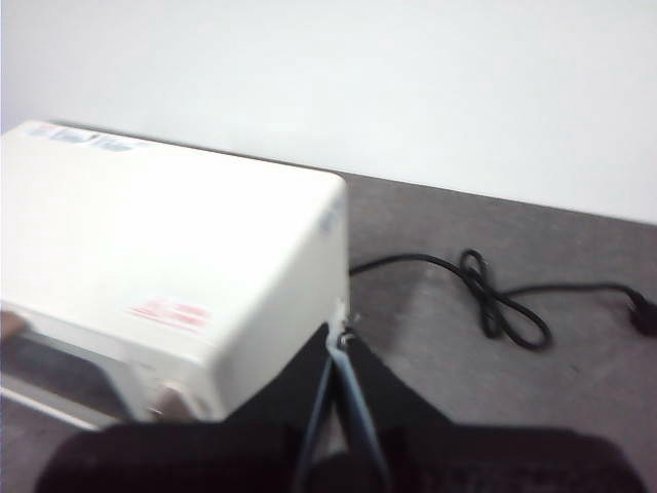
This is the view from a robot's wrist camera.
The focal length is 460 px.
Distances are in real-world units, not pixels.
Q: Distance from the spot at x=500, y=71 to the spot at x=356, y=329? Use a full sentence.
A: The actual distance between the spot at x=356, y=329 and the spot at x=500, y=71 is close to 366 mm.
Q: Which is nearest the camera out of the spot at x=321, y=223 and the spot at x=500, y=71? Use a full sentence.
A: Of the spot at x=321, y=223 and the spot at x=500, y=71, the lower depth value goes to the spot at x=321, y=223.
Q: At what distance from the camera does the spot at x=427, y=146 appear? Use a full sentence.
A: The estimated depth of the spot at x=427, y=146 from the camera is 690 mm.
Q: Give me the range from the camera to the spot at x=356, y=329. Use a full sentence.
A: Seen from the camera, the spot at x=356, y=329 lies at a depth of 522 mm.
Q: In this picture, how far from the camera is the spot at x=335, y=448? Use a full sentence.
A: Along the camera's viewing axis, the spot at x=335, y=448 is 392 mm out.
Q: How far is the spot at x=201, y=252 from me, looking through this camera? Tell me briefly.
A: The depth of the spot at x=201, y=252 is 322 mm.
